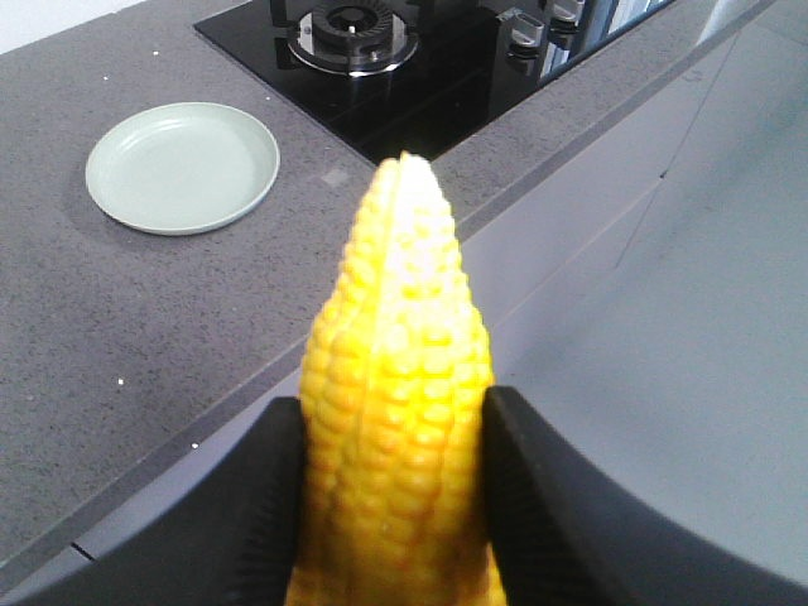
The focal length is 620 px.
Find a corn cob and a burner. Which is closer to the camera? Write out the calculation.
Corn cob: pixel (397, 360), depth ~ 10.4 cm
Burner: pixel (351, 37), depth ~ 80.7 cm
Depths: 10.4 < 80.7
Closer to the camera: corn cob
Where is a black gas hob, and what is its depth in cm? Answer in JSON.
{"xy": [397, 75], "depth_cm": 81.6}
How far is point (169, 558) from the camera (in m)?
0.068
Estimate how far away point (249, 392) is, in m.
0.546
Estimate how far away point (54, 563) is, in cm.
48.1
